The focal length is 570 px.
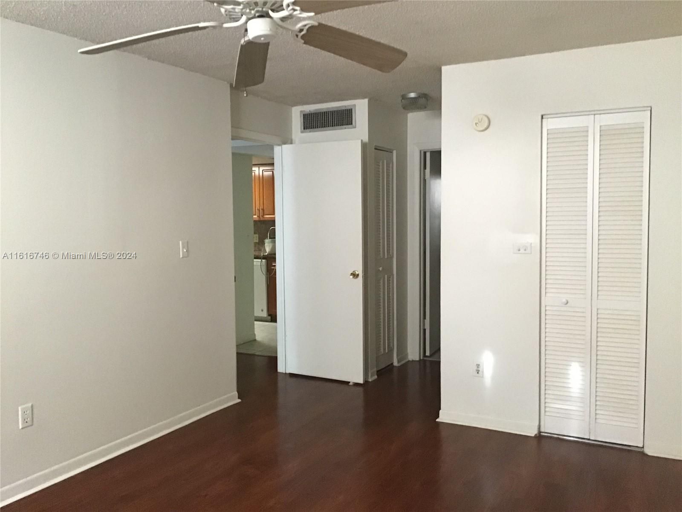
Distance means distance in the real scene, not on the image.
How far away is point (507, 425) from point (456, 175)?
5.41ft

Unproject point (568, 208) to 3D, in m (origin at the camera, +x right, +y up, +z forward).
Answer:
(1.38, 0.29, 3.48)

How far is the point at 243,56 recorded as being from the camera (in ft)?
6.84

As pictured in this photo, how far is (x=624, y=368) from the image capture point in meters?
3.39

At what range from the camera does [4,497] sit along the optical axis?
279 cm

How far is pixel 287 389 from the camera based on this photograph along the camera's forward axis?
4.61 m

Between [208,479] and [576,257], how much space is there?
2.48 metres

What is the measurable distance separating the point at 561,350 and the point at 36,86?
331 centimetres

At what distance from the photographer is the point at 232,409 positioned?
4.14 m

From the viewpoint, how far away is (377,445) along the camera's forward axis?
349cm

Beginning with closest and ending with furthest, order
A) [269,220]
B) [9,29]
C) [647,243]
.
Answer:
[9,29] < [647,243] < [269,220]

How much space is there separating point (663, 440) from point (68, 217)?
354 centimetres

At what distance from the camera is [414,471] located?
312cm

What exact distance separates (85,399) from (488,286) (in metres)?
2.51

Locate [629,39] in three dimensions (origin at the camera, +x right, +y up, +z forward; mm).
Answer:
(1616, 1208, 3205)

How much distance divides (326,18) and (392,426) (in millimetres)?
2533

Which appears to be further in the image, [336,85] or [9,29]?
[336,85]

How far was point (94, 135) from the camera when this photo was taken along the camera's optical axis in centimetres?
320

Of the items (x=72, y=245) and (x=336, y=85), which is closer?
(x=72, y=245)

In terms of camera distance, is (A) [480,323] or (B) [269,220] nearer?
(A) [480,323]

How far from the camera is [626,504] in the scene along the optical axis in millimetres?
2754

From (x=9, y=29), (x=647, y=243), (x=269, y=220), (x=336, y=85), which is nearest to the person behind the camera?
(x=9, y=29)

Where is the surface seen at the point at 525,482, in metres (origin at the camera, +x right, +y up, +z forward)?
(0.96, -1.18, 2.97)
